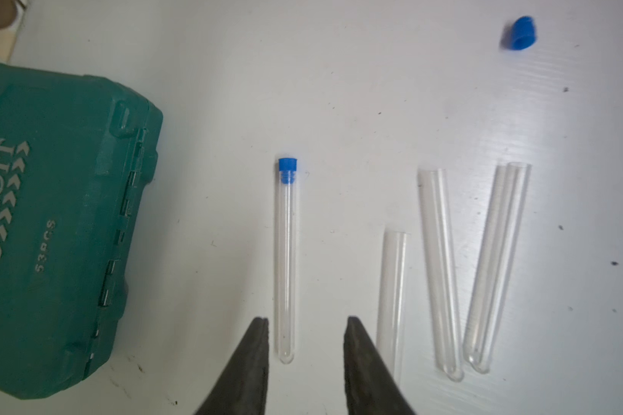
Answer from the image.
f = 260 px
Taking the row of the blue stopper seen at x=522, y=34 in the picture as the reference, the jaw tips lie below it.
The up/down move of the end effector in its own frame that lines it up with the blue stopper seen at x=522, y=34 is 10 cm up.
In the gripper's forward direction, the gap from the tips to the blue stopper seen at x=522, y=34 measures 17 cm.
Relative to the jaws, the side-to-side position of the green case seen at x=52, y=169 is 21 cm to the left.
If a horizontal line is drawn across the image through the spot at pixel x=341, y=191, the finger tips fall below it.
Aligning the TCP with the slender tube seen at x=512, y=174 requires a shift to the right.
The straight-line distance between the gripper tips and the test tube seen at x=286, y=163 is 15 cm.
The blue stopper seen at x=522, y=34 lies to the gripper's right.
